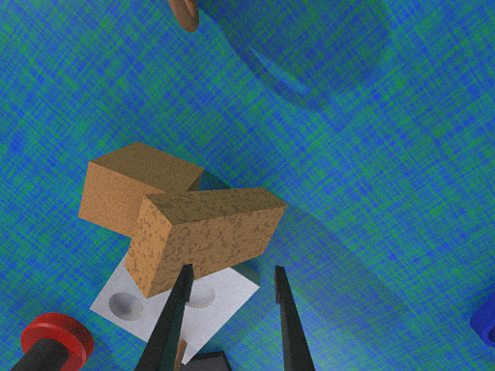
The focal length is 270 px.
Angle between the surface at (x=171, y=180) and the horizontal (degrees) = 90
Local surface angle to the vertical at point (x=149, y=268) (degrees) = 52
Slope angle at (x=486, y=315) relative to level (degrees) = 90
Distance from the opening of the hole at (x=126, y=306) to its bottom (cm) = 1.3
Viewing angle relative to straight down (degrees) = 20
